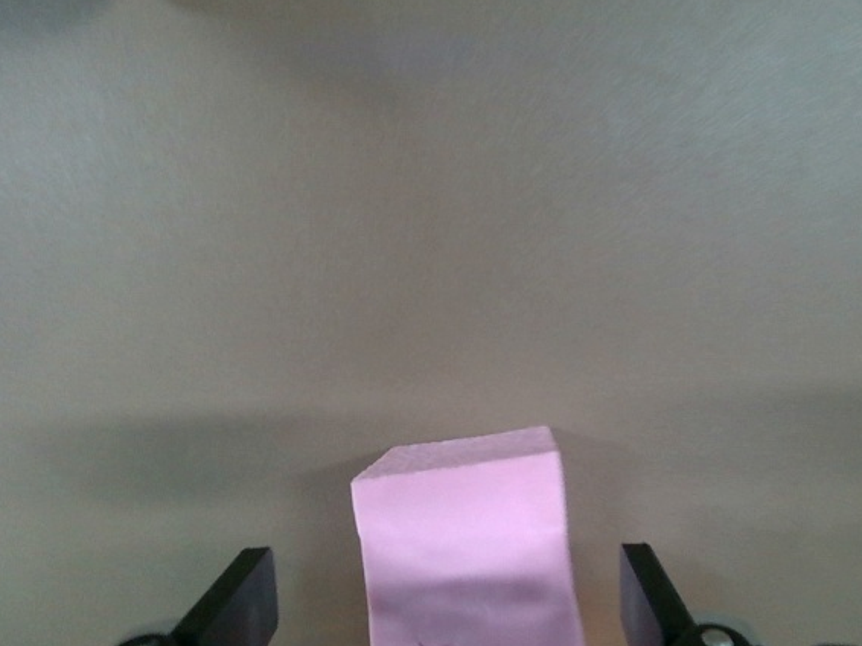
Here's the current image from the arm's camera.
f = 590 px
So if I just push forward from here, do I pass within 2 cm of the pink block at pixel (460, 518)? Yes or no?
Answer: Yes
